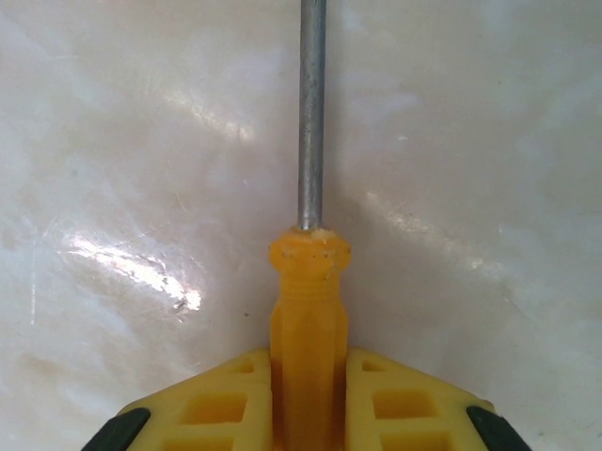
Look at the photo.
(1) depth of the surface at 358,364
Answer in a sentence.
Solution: That's 82 mm.
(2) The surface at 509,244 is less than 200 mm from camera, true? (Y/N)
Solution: Y
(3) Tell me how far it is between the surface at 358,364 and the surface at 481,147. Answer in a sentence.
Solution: That's roughly 58 mm.
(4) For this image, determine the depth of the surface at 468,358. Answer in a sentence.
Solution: It's about 96 mm away.
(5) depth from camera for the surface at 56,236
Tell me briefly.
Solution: Roughly 92 mm.
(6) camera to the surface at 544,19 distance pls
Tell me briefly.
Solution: Around 82 mm.
